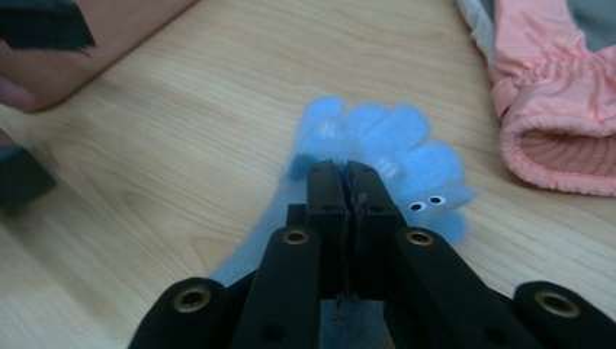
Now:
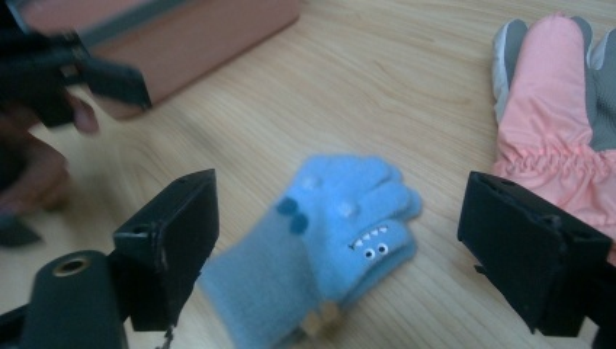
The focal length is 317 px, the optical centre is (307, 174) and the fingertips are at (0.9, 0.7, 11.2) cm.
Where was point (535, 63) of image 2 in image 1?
out of view
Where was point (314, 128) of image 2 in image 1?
[292, 83]
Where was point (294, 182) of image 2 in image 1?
[299, 139]
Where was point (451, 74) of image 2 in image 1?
[415, 12]
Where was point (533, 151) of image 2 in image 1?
[539, 61]
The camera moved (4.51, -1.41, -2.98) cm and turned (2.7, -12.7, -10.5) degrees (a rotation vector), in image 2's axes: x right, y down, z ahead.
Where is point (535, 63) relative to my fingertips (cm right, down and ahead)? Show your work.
Same point in image 1: out of view, so can't triangulate
Estimated depth ~ 19.0 cm
Right of the camera = (x - centre x) * depth / focal length = (535 - 307) * 19.0 / 317 = 13.7 cm
Down from the camera = (y - centre y) * depth / focal length = (63 - 174) * 19.0 / 317 = -6.7 cm
Offset = (right, down, depth) - fingertips = (13.7, -6.7, 19.0) - (0.9, 0.7, 11.2) = (12.8, -7.4, 7.8) cm
Between the fingers? no
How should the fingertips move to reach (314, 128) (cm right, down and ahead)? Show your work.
Same point in image 1: (292, 83)
Lens distortion: small
Without the rotation = (292, 83) rotated by (-2.7, 12.7, 10.5) degrees = (378, 103)
Shift in x = 378 - 314 = 64 px
Pixels from centre = 378 - 307 = 71 px
Depth = (focal length * move right - pixels from centre * move ahead) / shift = (317 * 4.51 - 71 * (-2.98)) / 64 = (1429.67 - (-211.58)) / 64 = 1641.25 / 64 = 25.6 cm
Right of the camera = (x - centre x) * depth / focal length = (314 - 307) * 25.6 / 317 = 0.6 cm
Down from the camera = (y - centre y) * depth / focal length = (128 - 174) * 25.6 / 317 = -3.7 cm
Offset = (right, down, depth) - fingertips = (0.6, -3.7, 25.6) - (0.9, 0.7, 11.2) = (-0.3, -4.4, 14.4) cm
Between the fingers? no
